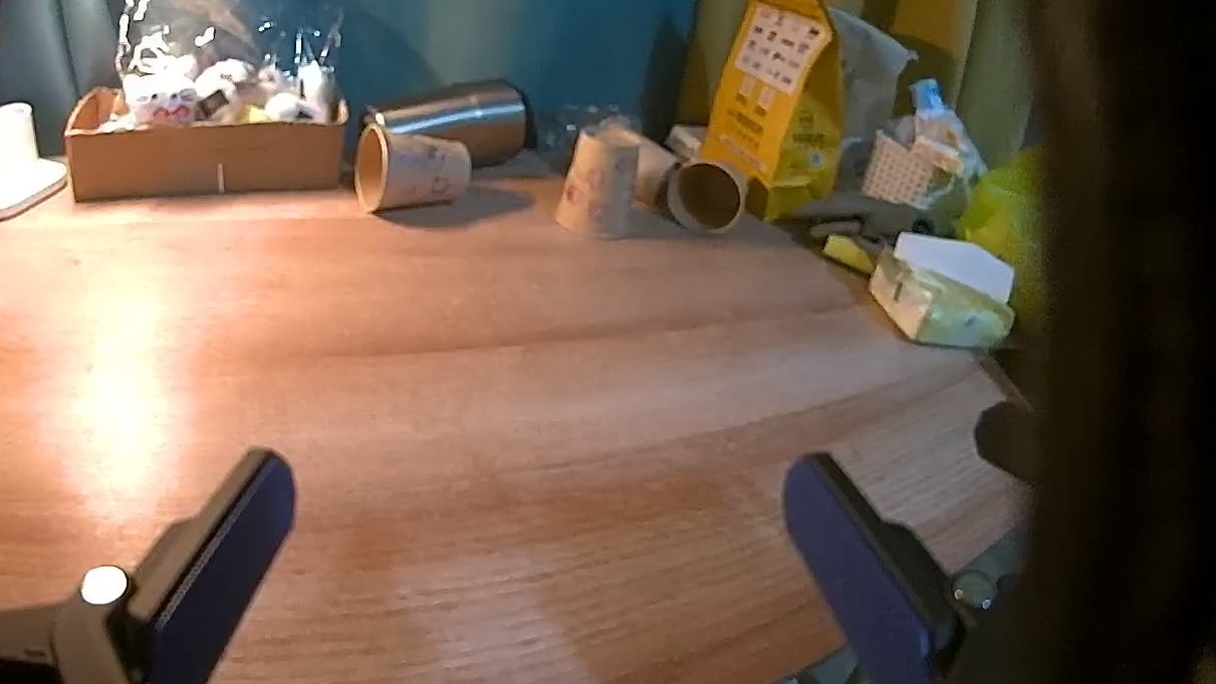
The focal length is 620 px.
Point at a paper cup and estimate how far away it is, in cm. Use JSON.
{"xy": [395, 167], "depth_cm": 48.3}
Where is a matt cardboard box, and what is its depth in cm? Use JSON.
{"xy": [199, 158], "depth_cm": 46.8}
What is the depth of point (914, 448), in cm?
35.6
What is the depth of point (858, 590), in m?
0.079
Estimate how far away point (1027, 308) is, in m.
0.450
